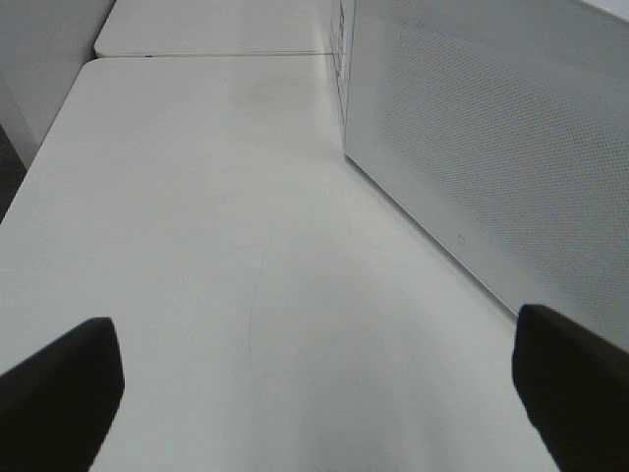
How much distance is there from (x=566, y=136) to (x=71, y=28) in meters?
0.644

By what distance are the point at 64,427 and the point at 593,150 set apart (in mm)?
308

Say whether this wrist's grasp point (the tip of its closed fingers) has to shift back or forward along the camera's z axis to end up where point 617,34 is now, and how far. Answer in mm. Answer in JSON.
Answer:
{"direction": "forward", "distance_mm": 140}

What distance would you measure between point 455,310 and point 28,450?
384 mm

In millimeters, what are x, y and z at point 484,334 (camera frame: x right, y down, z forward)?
(143, 100, 408)

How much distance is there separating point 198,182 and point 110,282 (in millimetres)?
144

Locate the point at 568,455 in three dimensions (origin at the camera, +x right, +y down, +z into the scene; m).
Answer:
(0.052, 0.049, 0.100)

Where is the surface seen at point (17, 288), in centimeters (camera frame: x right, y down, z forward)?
(-26.5, 6.6, 43.9)

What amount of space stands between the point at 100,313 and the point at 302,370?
182 millimetres

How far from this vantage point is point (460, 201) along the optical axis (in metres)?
0.419

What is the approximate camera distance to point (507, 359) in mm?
393

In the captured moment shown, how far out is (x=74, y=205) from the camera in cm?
51.1

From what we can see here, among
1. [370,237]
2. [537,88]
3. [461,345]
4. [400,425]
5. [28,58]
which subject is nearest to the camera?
[537,88]

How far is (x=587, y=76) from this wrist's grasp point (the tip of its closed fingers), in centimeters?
25.3

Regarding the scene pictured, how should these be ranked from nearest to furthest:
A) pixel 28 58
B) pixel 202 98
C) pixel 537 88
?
1. pixel 537 88
2. pixel 28 58
3. pixel 202 98

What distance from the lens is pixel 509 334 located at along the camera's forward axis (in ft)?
1.338

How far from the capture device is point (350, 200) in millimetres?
516

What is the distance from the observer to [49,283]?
443 mm

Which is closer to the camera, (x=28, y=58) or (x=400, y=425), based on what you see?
(x=400, y=425)

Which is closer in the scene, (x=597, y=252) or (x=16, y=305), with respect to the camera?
(x=597, y=252)

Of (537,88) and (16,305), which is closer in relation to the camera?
(537,88)

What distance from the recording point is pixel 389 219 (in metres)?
0.496

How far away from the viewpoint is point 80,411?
10.1cm

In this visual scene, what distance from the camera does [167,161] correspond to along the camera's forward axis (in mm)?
557

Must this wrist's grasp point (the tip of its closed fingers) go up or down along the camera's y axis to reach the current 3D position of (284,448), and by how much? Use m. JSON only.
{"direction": "down", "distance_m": 0.134}

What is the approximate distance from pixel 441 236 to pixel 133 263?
29.4 centimetres

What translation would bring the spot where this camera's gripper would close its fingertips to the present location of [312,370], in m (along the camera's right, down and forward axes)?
(0.000, 0.092, 0.266)
